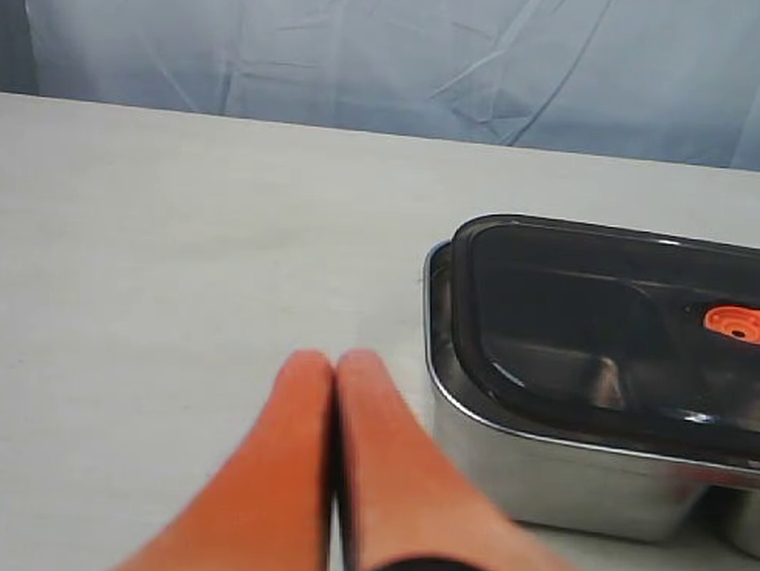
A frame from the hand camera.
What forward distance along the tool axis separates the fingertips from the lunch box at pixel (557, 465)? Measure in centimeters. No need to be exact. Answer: 15 cm.
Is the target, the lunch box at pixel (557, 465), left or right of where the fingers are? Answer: Right.
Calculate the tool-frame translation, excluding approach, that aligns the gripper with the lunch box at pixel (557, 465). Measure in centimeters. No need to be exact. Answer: Right 9 cm and down 13 cm.
